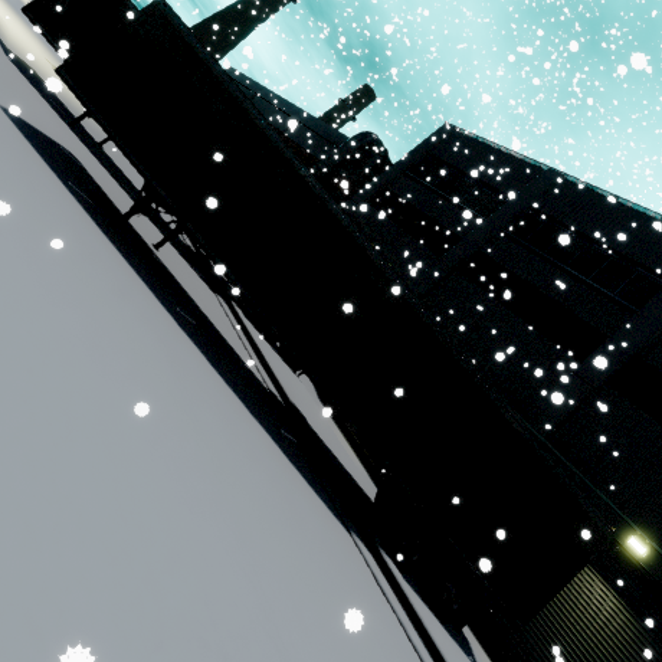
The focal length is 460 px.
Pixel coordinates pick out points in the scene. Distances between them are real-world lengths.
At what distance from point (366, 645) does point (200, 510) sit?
3.23 m

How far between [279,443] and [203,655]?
5977mm

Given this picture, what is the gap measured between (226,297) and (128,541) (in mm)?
12451

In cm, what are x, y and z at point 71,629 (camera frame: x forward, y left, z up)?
(330, 160, -185)

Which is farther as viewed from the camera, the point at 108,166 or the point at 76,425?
the point at 108,166

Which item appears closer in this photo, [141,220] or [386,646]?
[386,646]

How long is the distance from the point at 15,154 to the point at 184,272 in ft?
19.1

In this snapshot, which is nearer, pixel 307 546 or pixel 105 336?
pixel 105 336

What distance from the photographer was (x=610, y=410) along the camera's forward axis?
14.6m

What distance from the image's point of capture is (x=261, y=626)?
502 centimetres

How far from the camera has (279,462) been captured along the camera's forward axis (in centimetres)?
919

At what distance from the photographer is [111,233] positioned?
1054 cm

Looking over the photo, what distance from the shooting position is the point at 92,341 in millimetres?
6270

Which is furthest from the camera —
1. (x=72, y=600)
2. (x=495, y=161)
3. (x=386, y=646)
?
(x=495, y=161)

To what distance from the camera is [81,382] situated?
17.6 ft

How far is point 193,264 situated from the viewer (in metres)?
16.7

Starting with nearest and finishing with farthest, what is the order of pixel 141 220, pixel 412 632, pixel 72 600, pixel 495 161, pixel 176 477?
pixel 72 600 < pixel 176 477 < pixel 412 632 < pixel 141 220 < pixel 495 161

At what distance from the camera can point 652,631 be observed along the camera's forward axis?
11946mm

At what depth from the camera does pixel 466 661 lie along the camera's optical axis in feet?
30.5

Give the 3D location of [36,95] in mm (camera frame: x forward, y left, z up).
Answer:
(14335, 8769, 7158)

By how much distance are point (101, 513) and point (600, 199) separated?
21.4 meters

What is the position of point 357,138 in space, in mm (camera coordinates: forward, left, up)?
(27345, -1707, 11895)

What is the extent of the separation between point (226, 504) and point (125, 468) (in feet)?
5.42
